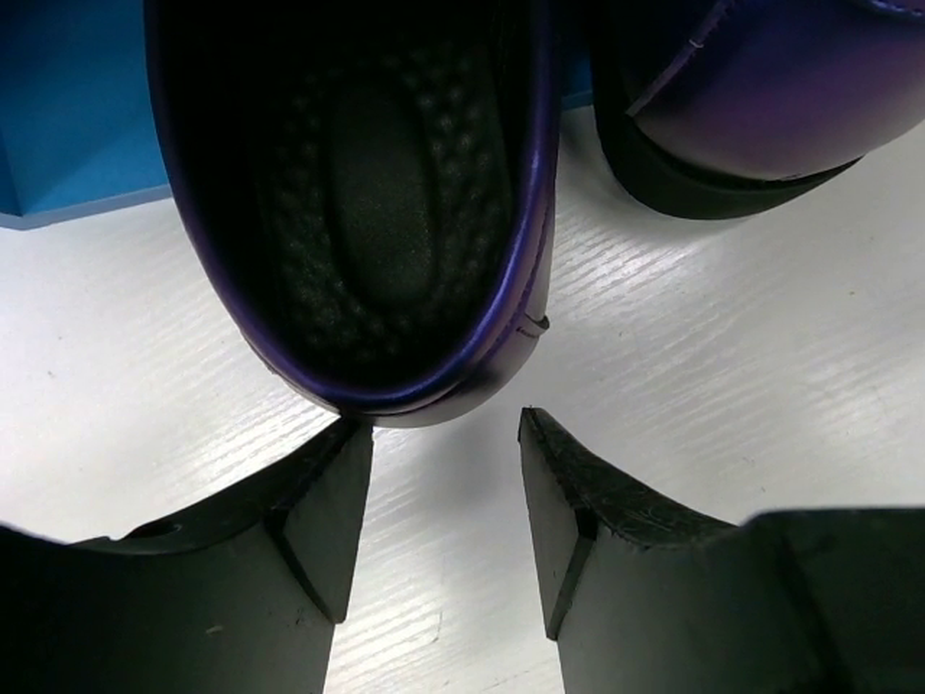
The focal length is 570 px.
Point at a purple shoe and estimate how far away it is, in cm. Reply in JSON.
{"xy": [362, 151], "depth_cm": 15.2}
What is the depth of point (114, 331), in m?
0.203
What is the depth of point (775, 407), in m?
0.185
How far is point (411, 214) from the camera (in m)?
0.153
